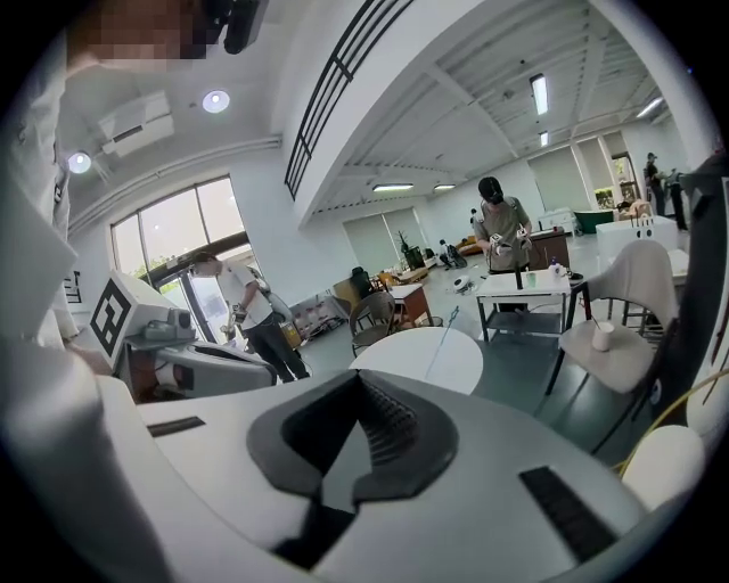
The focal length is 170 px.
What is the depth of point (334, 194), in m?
3.589
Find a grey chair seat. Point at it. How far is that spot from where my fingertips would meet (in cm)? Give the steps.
Where the fingertips would meet: at (351, 367), depth: about 10.7 cm
Grey chair seat: at (373, 335), depth: about 161.7 cm
Forward = object depth - fingertip depth = 161.7 - 10.7 = 151.0 cm
Right of the fingertips: about 10.9 cm
Down from the fingertips: about 41.2 cm
Distance = sqrt(forward^2 + right^2 + down^2) = sqrt(151.0^2 + 10.9^2 + 41.2^2) = 156.9 cm
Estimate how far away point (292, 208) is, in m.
4.031
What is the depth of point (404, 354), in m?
0.669
